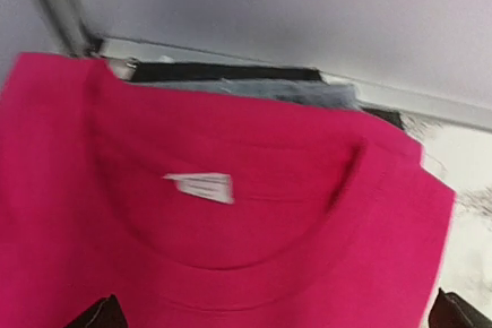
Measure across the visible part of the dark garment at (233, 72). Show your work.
True size ≈ 13.7 cm
Opposite edges: (135, 72), (318, 72)
Size in the image = 318 - 135 = 183 px
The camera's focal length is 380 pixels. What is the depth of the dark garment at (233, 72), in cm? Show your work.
Depth = focal length · true size / size in the image = 380 · 13.7 / 183 = 28.4 cm
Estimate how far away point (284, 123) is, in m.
0.212
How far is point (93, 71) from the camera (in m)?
0.194
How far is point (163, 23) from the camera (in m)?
0.319
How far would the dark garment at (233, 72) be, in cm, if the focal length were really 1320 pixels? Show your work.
Depth = focal length · true size / size in the image = 1320 · 13.7 / 183 = 98.8 cm
